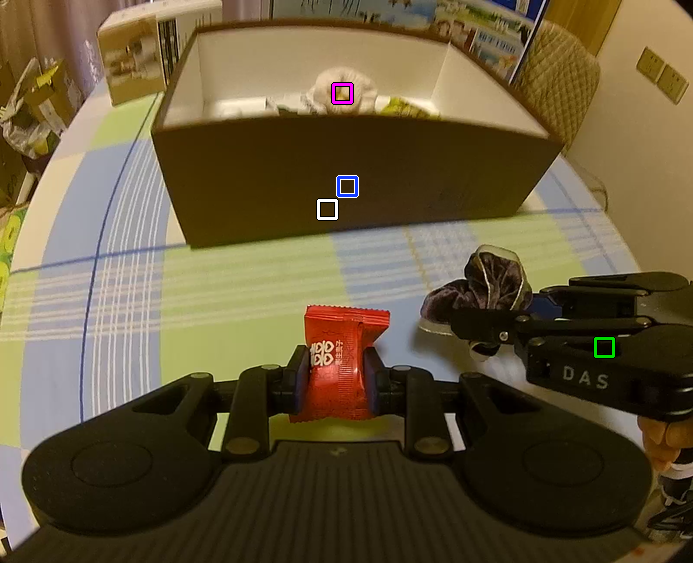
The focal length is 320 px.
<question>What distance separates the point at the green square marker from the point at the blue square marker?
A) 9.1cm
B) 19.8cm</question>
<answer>B)</answer>
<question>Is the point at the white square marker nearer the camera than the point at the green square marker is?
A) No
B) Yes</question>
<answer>A)</answer>
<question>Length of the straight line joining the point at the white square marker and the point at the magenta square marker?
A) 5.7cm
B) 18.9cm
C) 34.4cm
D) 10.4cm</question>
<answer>B)</answer>
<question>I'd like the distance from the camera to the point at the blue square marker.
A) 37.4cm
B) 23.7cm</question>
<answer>B)</answer>
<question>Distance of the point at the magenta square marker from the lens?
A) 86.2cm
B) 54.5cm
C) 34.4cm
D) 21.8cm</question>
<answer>C)</answer>
